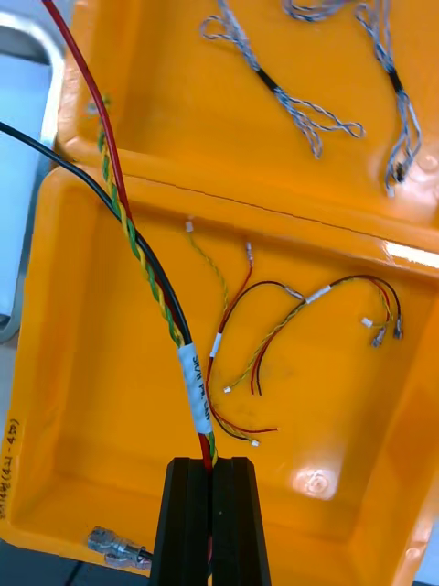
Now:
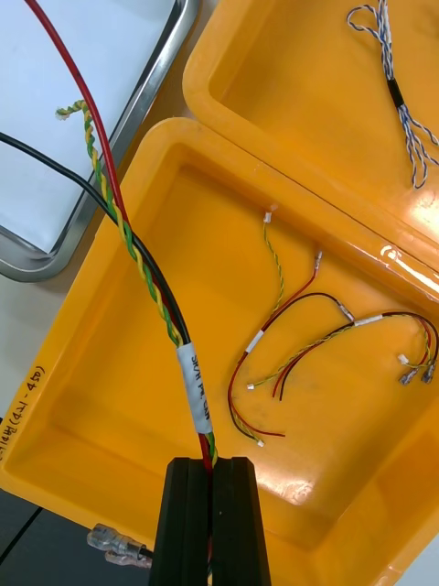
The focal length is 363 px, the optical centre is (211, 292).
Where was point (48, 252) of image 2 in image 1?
[9, 314]
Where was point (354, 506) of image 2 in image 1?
[372, 484]
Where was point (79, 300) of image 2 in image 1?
[28, 350]
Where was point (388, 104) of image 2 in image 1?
[264, 92]
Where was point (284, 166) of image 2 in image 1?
[166, 177]
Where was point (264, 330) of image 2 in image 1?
[221, 331]
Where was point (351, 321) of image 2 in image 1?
[302, 300]
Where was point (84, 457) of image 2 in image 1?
[92, 497]
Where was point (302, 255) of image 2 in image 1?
[233, 251]
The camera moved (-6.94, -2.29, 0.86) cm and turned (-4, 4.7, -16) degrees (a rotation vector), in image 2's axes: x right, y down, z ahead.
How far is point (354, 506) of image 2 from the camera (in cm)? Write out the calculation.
In image 1: (372, 484)
Lens distortion: small
Without the rotation = (372, 484) rotated by (4, -4.7, 16) degrees = (281, 479)
Disparity in x = 281 - 354 = -73 px
Pixels from centre = 281 - 211 = 70 px
Depth = (focal length * move right - pixels from centre * move ahead) / disparity = (363 * (-6.94) - 70 * 0.86) / (-73) = (-2519.22 - 60.2) / (-73) = -2579.42 / (-73) = 35.3 cm
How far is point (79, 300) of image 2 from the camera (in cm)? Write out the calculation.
In image 1: (28, 350)
Lens distortion: small
Without the rotation = (28, 350) rotated by (4, -4.7, 16) degrees = (-16, 268)
Disparity in x = -16 - 79 = -95 px
Pixels from centre = -16 - 211 = -227 px
Depth = (focal length * move right - pixels from centre * move ahead) / disparity = (363 * (-6.94) - (-227) * 0.86) / (-95) = (-2519.22 - (-195.22)) / (-95) = -2324 / (-95) = 24.5 cm
